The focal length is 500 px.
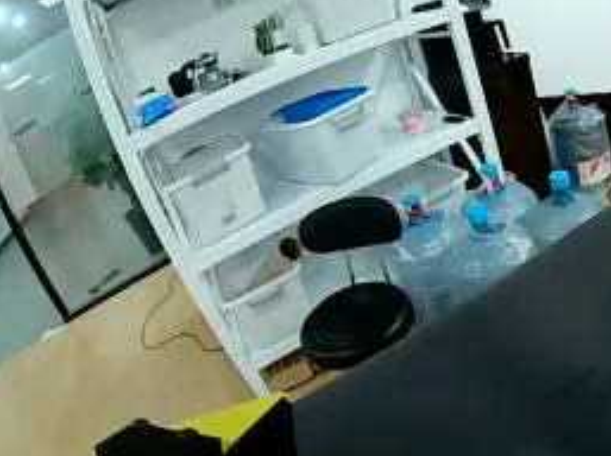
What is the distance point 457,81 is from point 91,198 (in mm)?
2307

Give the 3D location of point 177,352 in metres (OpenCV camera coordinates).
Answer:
(-0.628, 0.565, 2.257)

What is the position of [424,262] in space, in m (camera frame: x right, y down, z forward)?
(0.343, 0.101, 1.421)

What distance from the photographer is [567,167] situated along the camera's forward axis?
76.01 inches

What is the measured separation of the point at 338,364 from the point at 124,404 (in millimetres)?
1331

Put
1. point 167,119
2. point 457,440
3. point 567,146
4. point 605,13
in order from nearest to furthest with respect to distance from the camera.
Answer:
point 457,440 → point 167,119 → point 567,146 → point 605,13

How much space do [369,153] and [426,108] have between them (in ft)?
1.907

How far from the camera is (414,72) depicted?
1978mm

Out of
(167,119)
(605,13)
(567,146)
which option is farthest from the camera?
(605,13)

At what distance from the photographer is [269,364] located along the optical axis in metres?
1.811

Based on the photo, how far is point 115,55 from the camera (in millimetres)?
1677

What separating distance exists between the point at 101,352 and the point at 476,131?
2.228m

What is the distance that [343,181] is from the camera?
1.567 metres

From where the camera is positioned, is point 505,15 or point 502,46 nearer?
point 502,46

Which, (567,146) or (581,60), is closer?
(567,146)

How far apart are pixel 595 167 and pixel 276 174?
1.334 meters

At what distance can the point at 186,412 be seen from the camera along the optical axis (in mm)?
1843

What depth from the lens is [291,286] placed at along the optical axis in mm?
1627

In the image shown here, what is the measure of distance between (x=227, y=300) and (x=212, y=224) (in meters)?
0.360

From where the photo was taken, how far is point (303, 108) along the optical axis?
67.73 inches

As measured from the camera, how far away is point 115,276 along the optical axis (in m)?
3.208

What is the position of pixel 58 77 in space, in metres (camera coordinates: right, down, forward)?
(-1.532, -0.834, 2.627)

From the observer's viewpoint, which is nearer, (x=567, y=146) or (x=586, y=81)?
(x=567, y=146)
